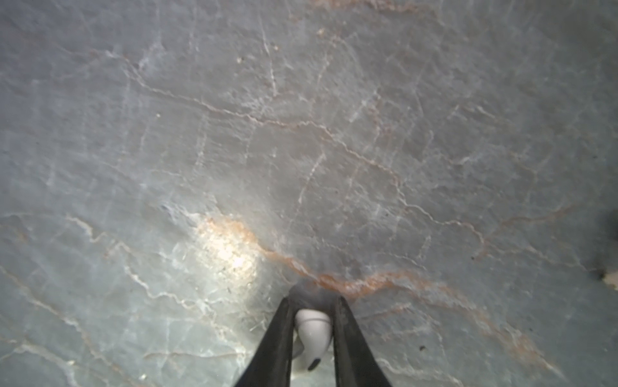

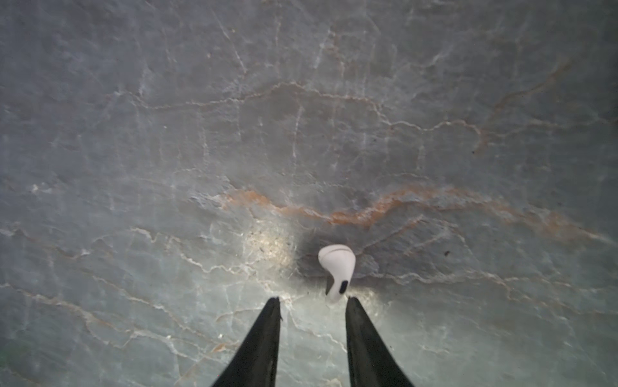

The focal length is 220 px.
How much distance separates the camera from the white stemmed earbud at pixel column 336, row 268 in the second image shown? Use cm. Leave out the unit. 10.8
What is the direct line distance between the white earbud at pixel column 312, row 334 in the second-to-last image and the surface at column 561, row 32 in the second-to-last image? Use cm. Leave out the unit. 15.2
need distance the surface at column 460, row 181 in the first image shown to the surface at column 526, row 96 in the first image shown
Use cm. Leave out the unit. 4.1
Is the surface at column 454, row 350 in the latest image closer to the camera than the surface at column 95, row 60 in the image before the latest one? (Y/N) N
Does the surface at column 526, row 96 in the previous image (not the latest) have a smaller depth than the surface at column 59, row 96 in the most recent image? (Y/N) Y
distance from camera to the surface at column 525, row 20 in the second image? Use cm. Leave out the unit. 8.4
